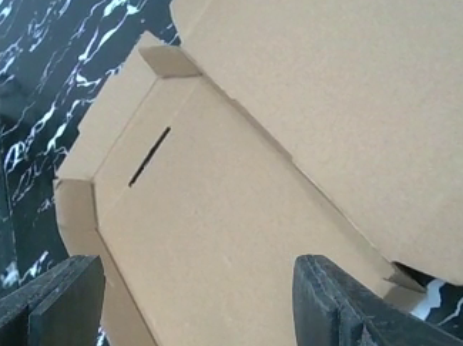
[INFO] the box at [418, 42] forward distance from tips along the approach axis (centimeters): 10
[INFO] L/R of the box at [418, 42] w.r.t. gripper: right
